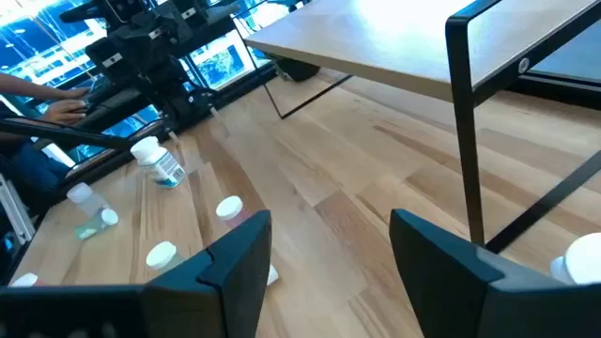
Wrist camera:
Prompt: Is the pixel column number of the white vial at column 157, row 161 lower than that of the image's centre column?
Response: Yes.

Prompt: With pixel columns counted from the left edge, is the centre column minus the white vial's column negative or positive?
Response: Positive.

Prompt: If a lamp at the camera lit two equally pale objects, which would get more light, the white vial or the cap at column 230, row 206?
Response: The cap.

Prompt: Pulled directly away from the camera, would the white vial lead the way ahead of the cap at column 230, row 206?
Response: Yes.

